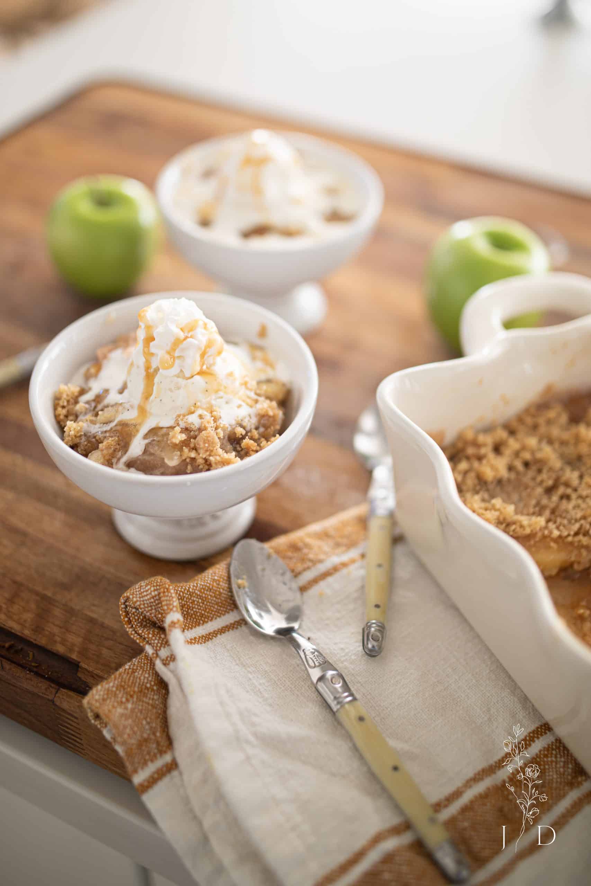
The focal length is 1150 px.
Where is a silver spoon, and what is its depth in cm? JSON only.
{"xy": [376, 526], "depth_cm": 54.6}
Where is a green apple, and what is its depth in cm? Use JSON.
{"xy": [478, 268], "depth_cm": 65.1}
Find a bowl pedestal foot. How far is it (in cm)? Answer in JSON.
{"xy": [185, 532], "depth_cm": 53.8}
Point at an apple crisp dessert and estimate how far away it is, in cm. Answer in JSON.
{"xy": [173, 396], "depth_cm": 50.1}
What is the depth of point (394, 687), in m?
0.49
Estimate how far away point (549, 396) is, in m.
0.58
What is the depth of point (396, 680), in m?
0.49
